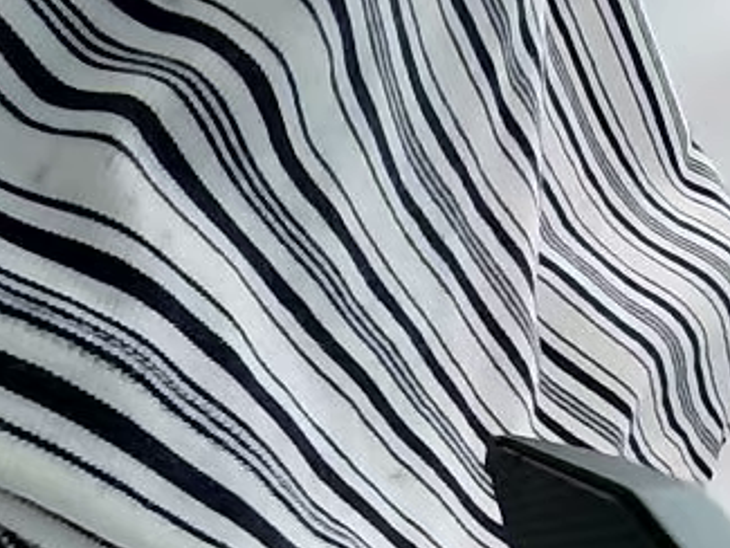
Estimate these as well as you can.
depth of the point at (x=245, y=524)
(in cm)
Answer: The camera sees the point at (x=245, y=524) at a depth of 8.4 cm.
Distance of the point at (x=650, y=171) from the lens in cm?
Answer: The distance from the camera to the point at (x=650, y=171) is 22.5 cm.
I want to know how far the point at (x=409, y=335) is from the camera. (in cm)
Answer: The camera is separated from the point at (x=409, y=335) by 13.0 cm.
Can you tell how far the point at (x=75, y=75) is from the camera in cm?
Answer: Looking through the camera, the point at (x=75, y=75) is about 8.4 cm away.
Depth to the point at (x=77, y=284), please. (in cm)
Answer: Measured from the camera, the point at (x=77, y=284) is 7.2 cm away.
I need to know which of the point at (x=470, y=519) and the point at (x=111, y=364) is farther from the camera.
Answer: Comparing the point at (x=111, y=364) and the point at (x=470, y=519), the more distant object is the point at (x=470, y=519).
